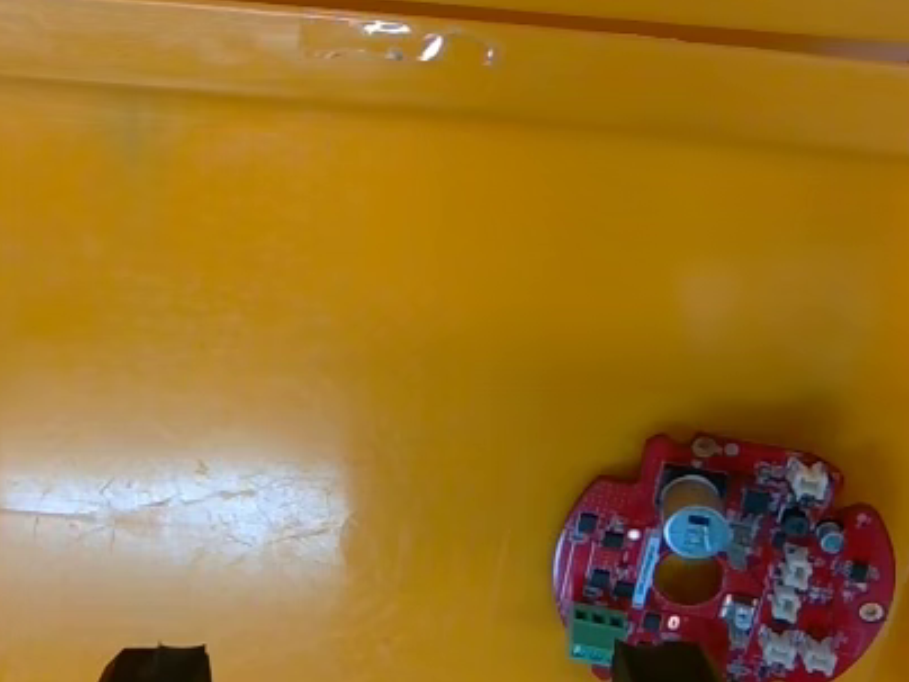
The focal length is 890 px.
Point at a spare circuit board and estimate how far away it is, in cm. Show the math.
Location: (725, 570)
Edges: (558, 534), (889, 608)
Apparent span = √((889 - 558)² + (608 - 534)²) = 339 px
True span ≈ 9.2 cm
Depth = focal length · true span / apparent span = 890 · 9.2 / 339 = 24.2 cm
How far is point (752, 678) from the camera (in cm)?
25.5
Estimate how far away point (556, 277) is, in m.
0.22
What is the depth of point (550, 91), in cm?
14.2
